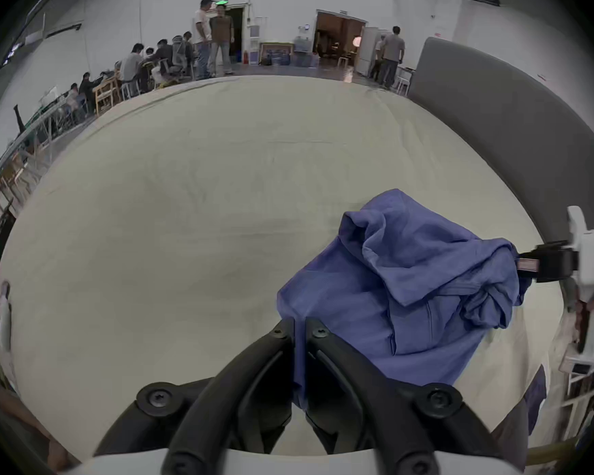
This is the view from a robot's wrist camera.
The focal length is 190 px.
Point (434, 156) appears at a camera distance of 0.434 m.
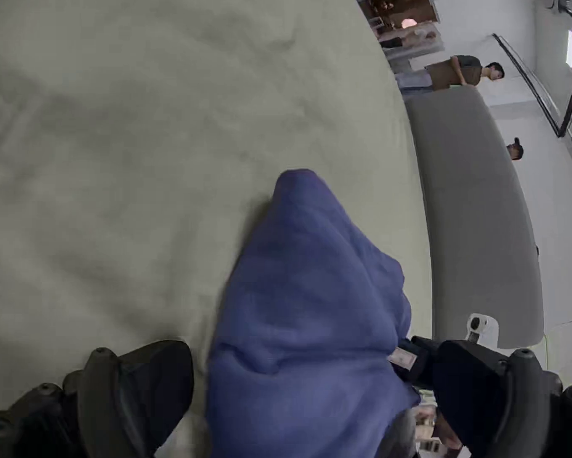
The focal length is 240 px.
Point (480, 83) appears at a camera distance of 5.068 m.
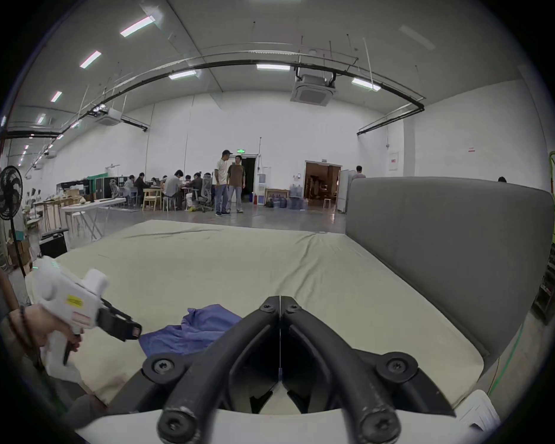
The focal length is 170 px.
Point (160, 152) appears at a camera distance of 6.489 m.
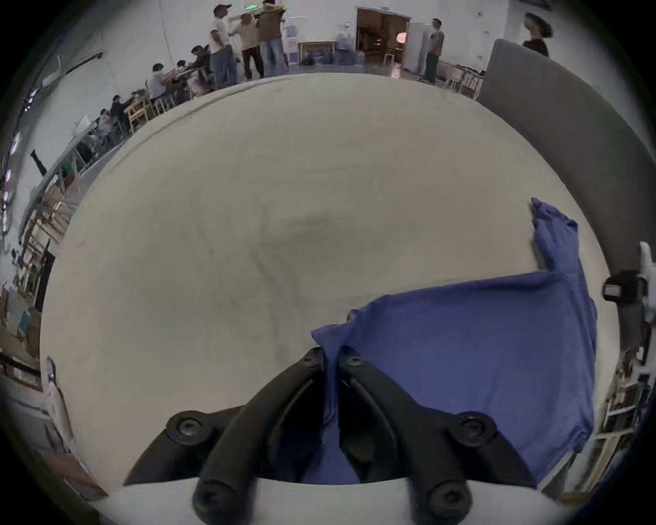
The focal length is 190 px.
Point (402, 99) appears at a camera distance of 0.440 m.
